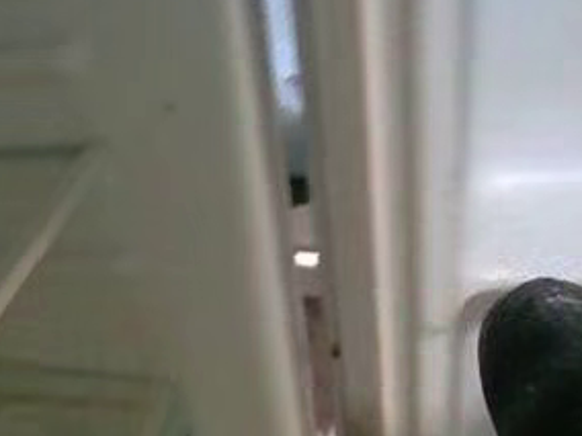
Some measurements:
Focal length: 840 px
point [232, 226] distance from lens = 45.3 cm
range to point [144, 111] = 42.3 cm
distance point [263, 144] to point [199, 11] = 7.3 cm
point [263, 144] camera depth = 42.3 cm
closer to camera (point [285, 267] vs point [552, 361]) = point [552, 361]
